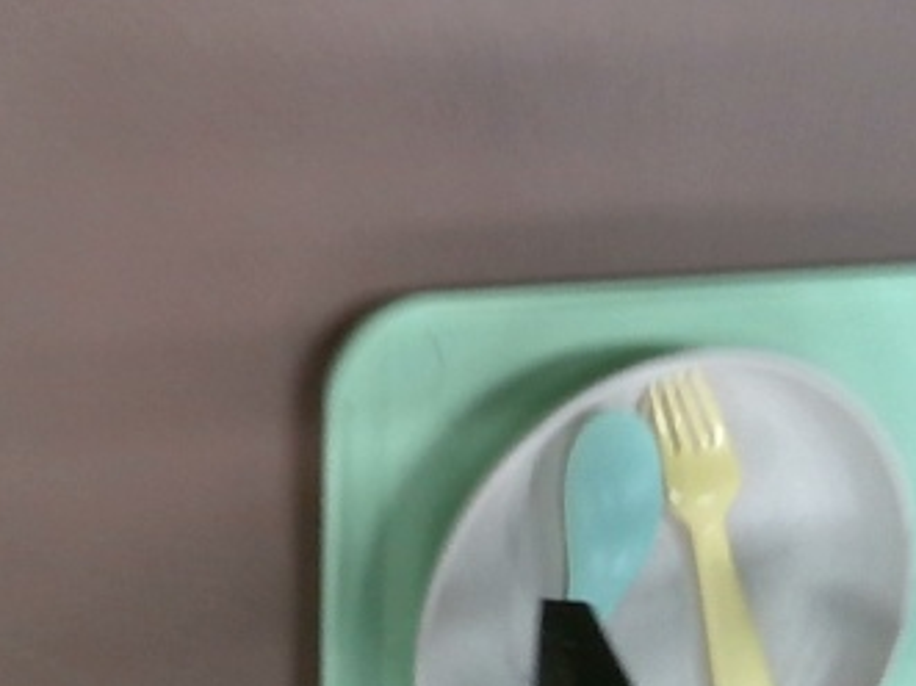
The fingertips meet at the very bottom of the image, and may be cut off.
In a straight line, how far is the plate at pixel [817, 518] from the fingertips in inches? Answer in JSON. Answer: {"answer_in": 12.6}
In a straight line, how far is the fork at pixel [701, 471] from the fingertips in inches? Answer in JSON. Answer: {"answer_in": 10.6}
